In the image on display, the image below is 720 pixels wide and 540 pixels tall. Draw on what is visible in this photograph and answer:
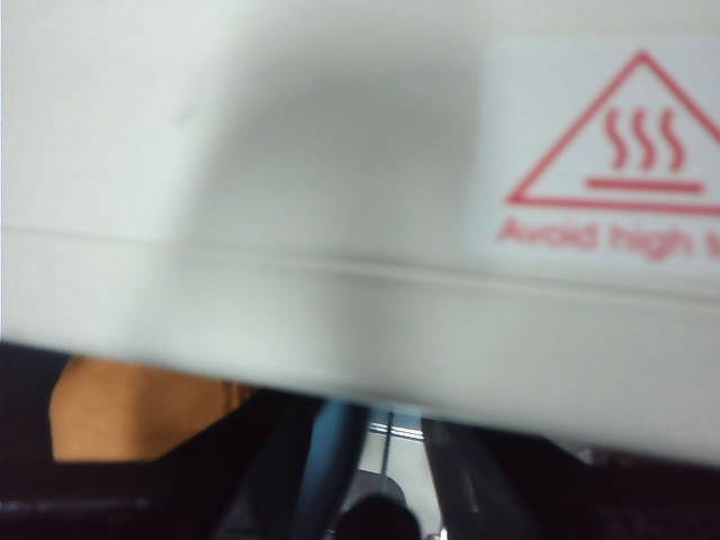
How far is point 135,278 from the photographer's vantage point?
0.06 meters

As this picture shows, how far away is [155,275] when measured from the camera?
6.2 cm

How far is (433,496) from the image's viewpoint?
0.23 m

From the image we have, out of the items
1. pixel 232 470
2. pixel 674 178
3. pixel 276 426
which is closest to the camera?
pixel 674 178

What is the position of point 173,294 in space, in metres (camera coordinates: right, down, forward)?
(-0.024, 0.003, 0.062)

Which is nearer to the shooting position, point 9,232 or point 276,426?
point 9,232

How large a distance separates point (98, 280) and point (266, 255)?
23mm

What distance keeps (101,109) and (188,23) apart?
0.01m

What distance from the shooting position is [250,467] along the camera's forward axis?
0.246ft

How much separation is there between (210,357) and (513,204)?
0.04m

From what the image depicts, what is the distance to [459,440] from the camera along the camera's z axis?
0.302ft

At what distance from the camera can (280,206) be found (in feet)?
0.20

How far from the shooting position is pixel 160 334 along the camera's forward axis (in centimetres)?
6.2

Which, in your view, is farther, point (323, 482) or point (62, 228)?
point (323, 482)

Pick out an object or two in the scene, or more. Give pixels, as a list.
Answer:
- potato (124, 412)

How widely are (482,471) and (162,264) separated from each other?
5.7cm

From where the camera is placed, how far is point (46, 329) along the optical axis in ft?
0.21

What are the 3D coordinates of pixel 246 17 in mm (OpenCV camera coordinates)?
(-14, -29, 59)
